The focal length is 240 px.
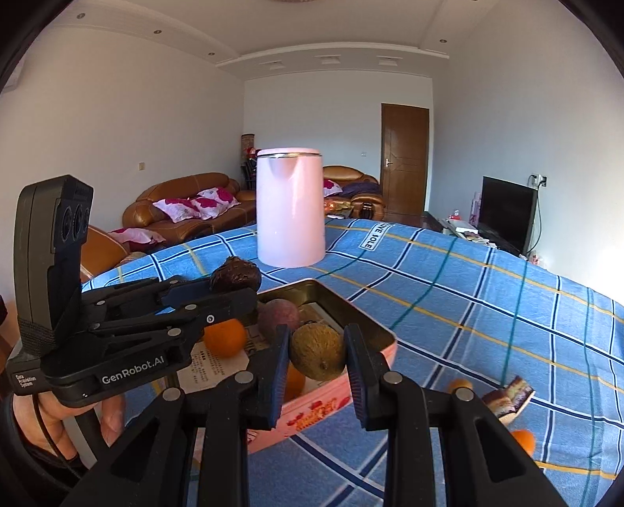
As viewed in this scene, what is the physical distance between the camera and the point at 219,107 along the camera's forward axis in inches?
131.59

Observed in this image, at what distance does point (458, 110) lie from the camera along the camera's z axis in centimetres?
235.3

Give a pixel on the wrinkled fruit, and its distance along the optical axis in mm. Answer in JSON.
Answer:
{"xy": [236, 277], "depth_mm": 153}

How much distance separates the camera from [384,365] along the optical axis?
83 mm

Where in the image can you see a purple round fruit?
[279, 318]

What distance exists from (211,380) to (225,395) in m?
0.174

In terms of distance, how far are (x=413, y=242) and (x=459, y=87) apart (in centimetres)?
326.9

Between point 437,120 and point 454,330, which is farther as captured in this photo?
point 437,120

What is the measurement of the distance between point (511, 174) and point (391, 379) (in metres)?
2.202

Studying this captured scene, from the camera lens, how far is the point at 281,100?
12.526 feet

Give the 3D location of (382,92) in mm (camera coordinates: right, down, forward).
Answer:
(1232, -2886, 3486)

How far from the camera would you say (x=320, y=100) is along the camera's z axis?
3.721 m

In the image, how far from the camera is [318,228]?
44.9 centimetres

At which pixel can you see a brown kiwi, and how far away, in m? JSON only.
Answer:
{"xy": [318, 352], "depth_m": 0.100}

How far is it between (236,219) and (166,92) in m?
2.115

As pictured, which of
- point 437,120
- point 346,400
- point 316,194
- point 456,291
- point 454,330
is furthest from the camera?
point 437,120

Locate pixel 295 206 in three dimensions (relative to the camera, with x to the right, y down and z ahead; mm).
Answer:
(-29, -81, 412)

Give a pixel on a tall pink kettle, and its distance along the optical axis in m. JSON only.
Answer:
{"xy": [291, 208], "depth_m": 0.412}

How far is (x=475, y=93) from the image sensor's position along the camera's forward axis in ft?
5.871

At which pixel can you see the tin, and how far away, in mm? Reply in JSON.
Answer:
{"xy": [324, 407], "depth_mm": 160}

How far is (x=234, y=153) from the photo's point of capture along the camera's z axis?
3.954m

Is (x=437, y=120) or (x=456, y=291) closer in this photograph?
(x=456, y=291)
